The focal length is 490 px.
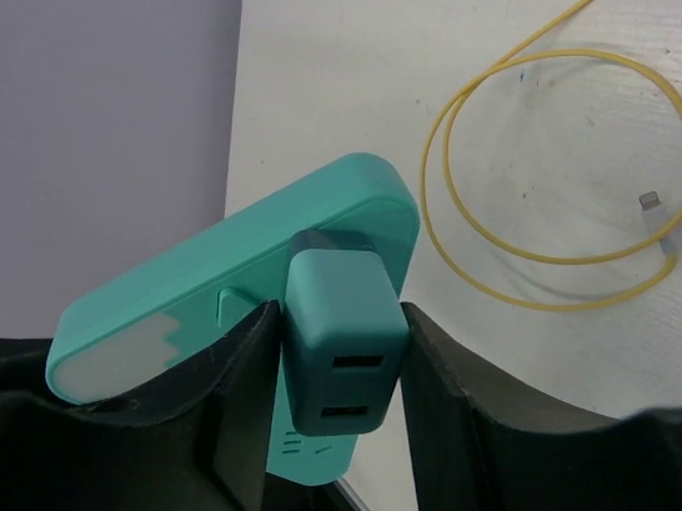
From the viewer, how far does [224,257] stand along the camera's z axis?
0.153 m

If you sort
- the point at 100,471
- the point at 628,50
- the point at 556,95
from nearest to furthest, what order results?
the point at 100,471 → the point at 628,50 → the point at 556,95

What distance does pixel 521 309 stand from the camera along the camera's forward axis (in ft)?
0.897

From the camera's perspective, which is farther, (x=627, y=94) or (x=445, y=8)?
(x=445, y=8)

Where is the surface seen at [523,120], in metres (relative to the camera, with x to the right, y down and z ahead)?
(0.098, -0.072, 0.262)

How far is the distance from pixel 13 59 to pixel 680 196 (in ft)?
1.723

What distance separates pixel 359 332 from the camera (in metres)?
0.114

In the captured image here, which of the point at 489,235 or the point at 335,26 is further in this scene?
the point at 335,26

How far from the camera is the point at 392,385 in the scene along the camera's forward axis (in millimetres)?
124

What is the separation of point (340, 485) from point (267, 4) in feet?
1.480

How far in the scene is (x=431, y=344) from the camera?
0.106 meters

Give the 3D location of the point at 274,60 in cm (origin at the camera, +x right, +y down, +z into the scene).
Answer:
(-6.4, -18.6, 46.7)

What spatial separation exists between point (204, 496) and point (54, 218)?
53.5cm

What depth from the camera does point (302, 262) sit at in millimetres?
132

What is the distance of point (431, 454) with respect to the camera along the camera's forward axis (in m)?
0.087

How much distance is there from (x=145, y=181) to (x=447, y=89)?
1.259 feet

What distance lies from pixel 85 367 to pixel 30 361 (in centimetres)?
4.9

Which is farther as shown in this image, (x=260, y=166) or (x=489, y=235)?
(x=260, y=166)

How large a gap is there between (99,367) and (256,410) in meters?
0.083

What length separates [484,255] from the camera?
0.956ft

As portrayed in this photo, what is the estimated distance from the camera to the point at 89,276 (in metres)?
0.559

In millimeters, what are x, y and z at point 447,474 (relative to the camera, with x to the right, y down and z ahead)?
(16, 33, 75)

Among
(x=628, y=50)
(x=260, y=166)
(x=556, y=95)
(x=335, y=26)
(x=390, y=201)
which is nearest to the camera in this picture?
(x=390, y=201)
